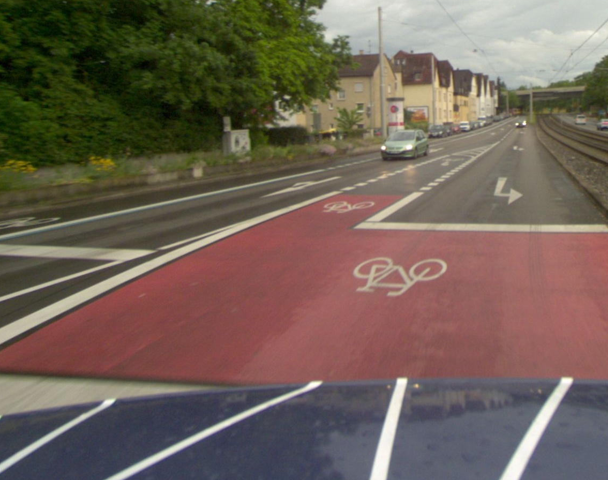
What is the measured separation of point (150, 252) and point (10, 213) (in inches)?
219

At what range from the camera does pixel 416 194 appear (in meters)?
11.1

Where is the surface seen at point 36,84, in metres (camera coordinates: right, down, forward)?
(-8.10, -4.94, 16.50)

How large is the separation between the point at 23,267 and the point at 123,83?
14688mm

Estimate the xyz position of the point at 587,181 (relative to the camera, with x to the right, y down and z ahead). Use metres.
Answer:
(7.28, -1.37, 11.35)

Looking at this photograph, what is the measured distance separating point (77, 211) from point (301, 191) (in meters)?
5.20

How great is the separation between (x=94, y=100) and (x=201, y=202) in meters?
9.78

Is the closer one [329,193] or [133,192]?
[329,193]

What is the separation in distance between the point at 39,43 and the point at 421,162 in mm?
14158

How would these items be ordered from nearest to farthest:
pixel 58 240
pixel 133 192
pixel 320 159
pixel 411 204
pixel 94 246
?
pixel 94 246, pixel 58 240, pixel 411 204, pixel 133 192, pixel 320 159

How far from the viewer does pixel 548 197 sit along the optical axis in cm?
976

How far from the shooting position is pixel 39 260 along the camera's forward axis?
7821 millimetres

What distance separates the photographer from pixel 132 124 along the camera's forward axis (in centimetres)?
1905

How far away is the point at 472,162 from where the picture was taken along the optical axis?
18981 mm

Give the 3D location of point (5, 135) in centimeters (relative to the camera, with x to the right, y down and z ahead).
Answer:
(-800, -306, 1511)

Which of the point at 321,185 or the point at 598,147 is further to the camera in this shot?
the point at 598,147

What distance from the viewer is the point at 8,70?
16.6 meters

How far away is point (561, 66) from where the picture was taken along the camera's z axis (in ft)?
107

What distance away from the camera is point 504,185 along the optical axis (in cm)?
1208

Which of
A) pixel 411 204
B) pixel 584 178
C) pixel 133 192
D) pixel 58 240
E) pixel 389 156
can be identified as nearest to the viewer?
pixel 58 240

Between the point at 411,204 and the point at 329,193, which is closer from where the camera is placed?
the point at 411,204

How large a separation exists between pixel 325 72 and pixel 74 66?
13.6m

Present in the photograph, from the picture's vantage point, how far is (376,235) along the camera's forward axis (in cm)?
772
